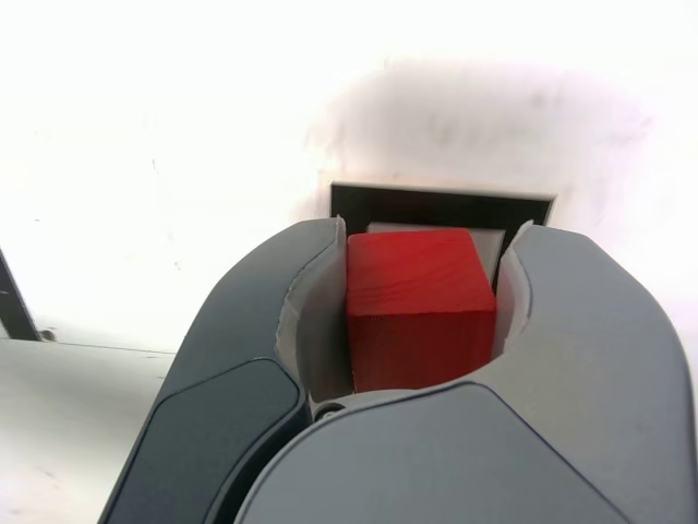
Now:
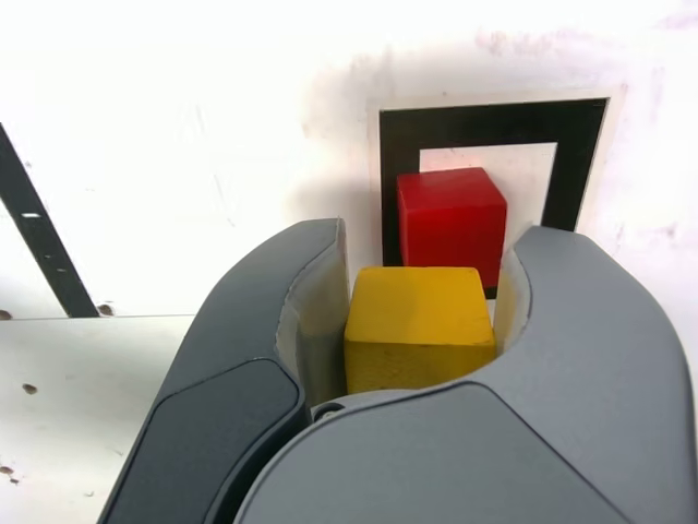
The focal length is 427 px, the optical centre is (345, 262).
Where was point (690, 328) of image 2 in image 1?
hidden
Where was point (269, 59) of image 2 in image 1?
[226, 123]
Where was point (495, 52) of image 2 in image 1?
[447, 144]
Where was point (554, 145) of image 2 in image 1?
[502, 232]
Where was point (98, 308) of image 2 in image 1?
[40, 333]
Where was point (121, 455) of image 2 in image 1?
[53, 476]
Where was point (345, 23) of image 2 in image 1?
[302, 99]
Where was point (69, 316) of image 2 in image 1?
[11, 337]
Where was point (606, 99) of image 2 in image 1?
[551, 200]
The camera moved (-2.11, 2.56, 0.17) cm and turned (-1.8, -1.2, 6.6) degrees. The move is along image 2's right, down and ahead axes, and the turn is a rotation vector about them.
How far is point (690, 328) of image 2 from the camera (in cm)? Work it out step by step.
Match in image 1: hidden, so can't triangulate
Depth by eye ≈ 24.7 cm
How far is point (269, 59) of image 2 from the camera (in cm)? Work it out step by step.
Match in image 1: (226, 123)
Lens distortion: small
Corrected for the turn = (226, 123) rotated by (1.8, 1.2, -6.6) degrees = (218, 123)
Shift in y = 123 - 59 = 64 px
Pixels from centre = 123 - 262 = -139 px
Depth = (focal length * move down - pixels from centre * move ahead) / shift = (427 * 2.56 - (-139) * 0.17) / 64 = (1093.12 - (-23.63)) / 64 = 1116.75 / 64 = 17.4 cm
